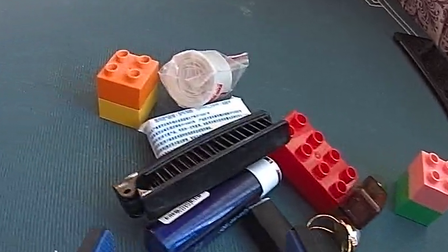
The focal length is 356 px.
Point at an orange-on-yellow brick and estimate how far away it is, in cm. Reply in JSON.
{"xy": [128, 86], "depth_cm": 21.9}
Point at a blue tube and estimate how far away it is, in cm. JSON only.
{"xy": [211, 215], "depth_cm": 18.0}
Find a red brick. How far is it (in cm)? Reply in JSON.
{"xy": [313, 158], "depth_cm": 21.5}
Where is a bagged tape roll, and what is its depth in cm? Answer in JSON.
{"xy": [198, 77], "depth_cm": 23.0}
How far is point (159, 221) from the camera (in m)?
0.173
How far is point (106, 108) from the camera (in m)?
0.240
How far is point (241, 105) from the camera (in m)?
0.247
